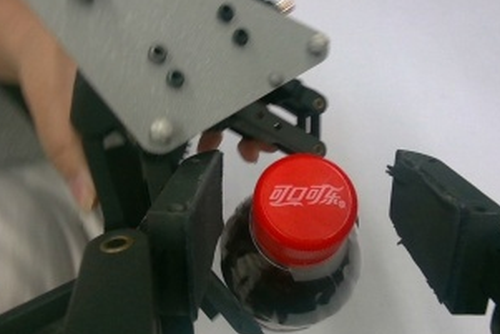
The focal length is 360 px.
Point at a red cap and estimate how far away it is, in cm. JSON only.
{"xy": [303, 218], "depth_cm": 10.6}
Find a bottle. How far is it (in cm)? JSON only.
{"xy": [291, 260], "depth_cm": 11.2}
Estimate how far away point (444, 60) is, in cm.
38.2
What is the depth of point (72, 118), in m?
0.13
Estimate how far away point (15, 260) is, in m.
0.26
